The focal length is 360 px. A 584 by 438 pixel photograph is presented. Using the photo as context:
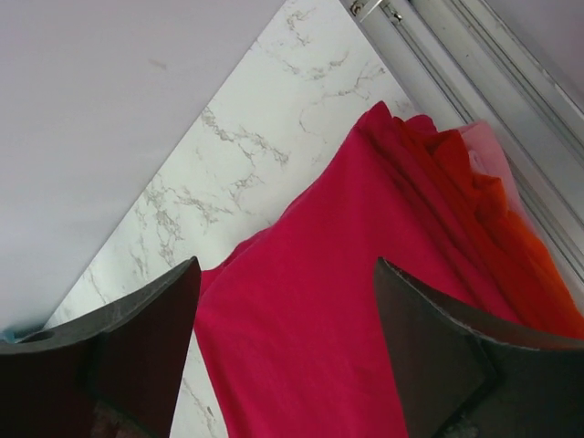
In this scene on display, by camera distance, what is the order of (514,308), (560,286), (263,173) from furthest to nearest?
(263,173) > (560,286) > (514,308)

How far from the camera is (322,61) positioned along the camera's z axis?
32.5 centimetres

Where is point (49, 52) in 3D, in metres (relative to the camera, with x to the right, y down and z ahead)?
(-0.199, -0.138, 0.291)

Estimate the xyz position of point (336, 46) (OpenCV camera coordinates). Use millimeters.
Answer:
(41, -154, 315)

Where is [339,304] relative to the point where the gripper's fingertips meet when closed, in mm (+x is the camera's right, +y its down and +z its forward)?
(32, 31, 70)

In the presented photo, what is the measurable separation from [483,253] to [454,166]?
0.05 meters

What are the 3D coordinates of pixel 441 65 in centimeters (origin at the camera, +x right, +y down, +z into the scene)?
(12.1, -12.4, 28.3)

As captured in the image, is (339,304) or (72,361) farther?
(339,304)

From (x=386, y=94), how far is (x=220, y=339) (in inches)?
9.55

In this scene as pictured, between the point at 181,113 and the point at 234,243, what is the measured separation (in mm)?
167

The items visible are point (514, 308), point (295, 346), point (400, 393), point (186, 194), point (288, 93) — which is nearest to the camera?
point (400, 393)

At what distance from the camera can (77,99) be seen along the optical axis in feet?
1.12

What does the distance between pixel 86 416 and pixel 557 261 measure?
0.920ft

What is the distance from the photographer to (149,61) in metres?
0.34

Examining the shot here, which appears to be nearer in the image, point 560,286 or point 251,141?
point 560,286

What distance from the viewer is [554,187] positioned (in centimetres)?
24.6

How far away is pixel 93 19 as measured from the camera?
0.930 ft

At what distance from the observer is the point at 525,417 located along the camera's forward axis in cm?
5.7

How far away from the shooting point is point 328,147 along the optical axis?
0.33 metres

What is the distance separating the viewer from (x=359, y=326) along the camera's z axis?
8.25 inches

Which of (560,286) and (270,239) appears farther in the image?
(270,239)

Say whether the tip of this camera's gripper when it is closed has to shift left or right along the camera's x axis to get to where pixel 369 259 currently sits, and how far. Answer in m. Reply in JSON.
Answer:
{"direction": "right", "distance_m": 0.048}

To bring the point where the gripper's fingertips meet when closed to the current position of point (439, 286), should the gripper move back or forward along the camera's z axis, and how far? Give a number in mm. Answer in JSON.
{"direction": "forward", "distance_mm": 35}

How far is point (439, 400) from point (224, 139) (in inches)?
14.70

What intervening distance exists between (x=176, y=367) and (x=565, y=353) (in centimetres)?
10.6

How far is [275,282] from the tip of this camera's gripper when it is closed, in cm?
11.1

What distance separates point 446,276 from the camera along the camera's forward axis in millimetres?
181
